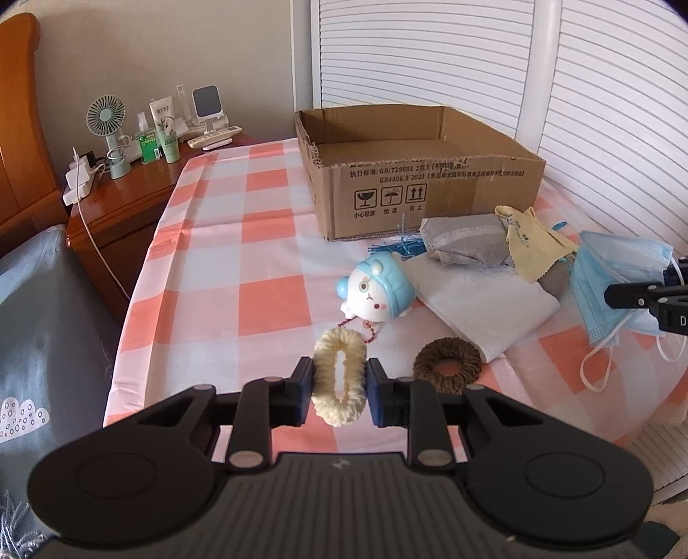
the depth at the point at (x=248, y=528) (mm)?
Answer:
~40 millimeters
Is it the case that the point at (x=186, y=301) is closer to the camera than the point at (x=246, y=161)? Write 1 for yes and 0 for no.
Answer:
1
Of the two, the point at (x=580, y=293) and the point at (x=325, y=449), which one is farther back?
Answer:
the point at (x=580, y=293)
is the point at (x=265, y=173) further away than 780 millimeters from cam
Write 1 for yes and 0 for no.
Answer:
0
Depth to the point at (x=268, y=265), please. [mm]
Answer:
~281 millimeters
